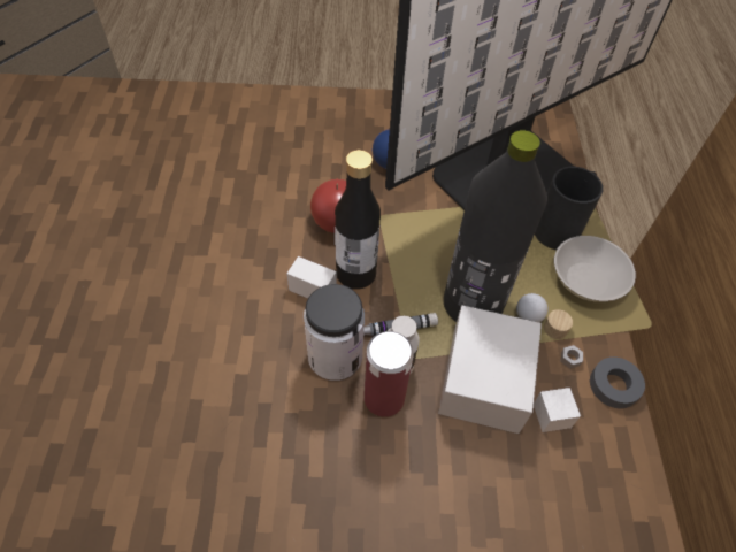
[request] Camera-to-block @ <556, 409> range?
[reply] ~74.9 cm.
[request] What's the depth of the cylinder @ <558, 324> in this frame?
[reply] ~83.7 cm.
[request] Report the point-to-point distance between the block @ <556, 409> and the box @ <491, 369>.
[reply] ~9.6 cm.
